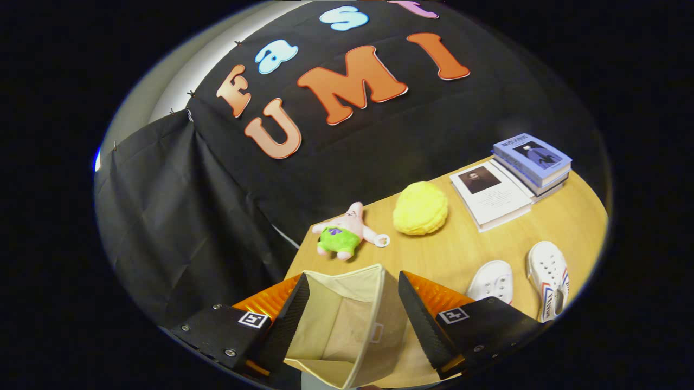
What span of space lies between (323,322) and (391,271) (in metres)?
0.22

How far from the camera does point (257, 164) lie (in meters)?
0.84

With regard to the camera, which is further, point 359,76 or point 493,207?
point 359,76

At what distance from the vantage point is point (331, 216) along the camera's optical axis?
0.95 meters

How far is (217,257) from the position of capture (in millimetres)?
669

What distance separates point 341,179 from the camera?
0.80 metres

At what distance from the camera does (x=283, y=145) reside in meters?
0.75

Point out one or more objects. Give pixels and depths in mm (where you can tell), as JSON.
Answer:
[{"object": "beige fabric storage box", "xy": [347, 319], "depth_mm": 334}, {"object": "pink starfish plush toy", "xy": [344, 230], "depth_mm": 497}, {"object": "yellow round cushion", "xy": [420, 208], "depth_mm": 393}, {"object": "pale wooden worktop", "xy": [574, 216]}]

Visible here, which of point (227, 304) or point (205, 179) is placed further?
point (205, 179)

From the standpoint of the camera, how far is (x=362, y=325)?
303 millimetres

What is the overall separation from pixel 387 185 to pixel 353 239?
0.38 metres

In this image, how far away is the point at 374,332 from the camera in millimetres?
153

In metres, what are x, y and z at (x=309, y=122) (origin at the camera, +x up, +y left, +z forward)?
(0.380, 0.174, 0.658)

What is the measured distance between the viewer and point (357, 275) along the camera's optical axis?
253mm

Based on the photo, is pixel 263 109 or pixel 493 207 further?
pixel 263 109

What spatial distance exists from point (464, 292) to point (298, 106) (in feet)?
2.87

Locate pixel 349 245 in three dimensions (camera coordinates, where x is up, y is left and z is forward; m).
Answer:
(-0.139, 0.005, 0.489)

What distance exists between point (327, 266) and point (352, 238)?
0.16m
